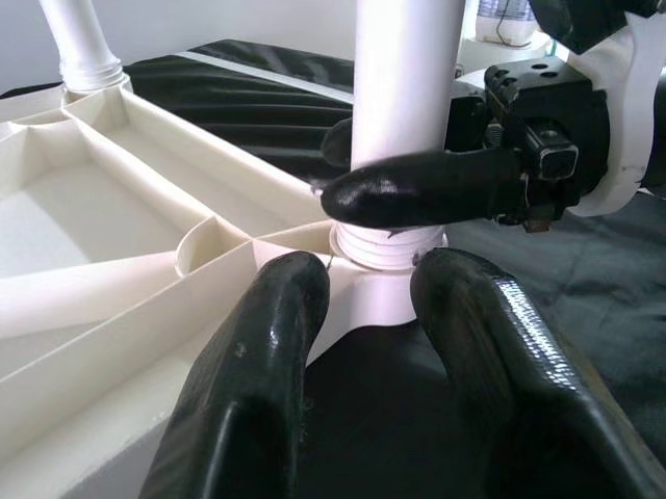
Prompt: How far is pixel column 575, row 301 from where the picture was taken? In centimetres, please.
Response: 23.2

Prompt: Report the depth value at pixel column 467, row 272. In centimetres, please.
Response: 7.6

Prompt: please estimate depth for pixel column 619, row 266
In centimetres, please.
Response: 25.3

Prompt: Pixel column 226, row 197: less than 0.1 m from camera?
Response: Nope

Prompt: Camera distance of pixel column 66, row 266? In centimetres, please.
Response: 21.4

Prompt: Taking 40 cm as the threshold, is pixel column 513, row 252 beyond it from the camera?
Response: Nope

